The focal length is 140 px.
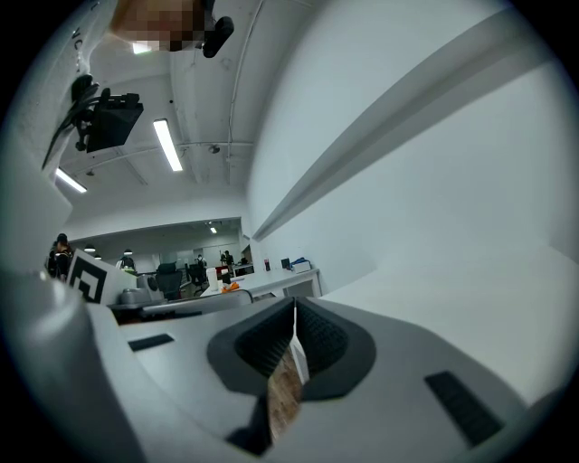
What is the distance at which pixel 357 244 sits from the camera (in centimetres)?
79.8

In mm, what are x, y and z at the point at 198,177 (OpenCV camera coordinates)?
(-2473, -1329, 3102)

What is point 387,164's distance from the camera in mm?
561

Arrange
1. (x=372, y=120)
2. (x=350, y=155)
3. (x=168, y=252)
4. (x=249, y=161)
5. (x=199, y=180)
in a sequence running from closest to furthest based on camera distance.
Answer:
(x=372, y=120)
(x=350, y=155)
(x=249, y=161)
(x=199, y=180)
(x=168, y=252)

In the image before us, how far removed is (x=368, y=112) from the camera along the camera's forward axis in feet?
1.503

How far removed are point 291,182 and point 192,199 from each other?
3.299m

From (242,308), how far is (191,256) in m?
5.193

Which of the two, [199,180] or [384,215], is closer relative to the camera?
[384,215]

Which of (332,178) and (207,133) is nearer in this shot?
(332,178)

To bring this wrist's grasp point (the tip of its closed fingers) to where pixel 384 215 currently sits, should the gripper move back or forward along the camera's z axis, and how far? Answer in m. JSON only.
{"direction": "forward", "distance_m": 0.515}

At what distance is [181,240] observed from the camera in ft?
12.837

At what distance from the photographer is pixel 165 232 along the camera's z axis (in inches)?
144.65

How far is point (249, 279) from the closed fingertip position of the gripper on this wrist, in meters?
1.348

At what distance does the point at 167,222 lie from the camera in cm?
269.1

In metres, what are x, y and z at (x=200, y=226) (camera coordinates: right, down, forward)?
(-3.195, -0.037, 4.265)

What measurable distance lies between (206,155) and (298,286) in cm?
321.7

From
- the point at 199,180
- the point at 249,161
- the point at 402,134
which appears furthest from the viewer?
the point at 199,180

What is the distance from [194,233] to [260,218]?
3.362m

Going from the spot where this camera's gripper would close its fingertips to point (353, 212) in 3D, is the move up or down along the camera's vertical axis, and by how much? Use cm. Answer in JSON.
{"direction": "up", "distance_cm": 15.0}

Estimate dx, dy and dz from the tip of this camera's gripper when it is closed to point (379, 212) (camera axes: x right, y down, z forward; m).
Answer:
(0.472, -0.130, 0.541)

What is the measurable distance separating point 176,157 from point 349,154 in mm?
2777

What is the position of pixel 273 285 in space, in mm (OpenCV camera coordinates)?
(-139, 449, 1007)

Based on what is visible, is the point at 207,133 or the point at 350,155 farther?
the point at 207,133

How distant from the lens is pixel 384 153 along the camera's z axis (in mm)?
561

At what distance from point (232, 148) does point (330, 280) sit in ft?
9.670

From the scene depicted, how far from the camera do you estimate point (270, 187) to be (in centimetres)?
164.3

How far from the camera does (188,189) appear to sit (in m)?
3.113
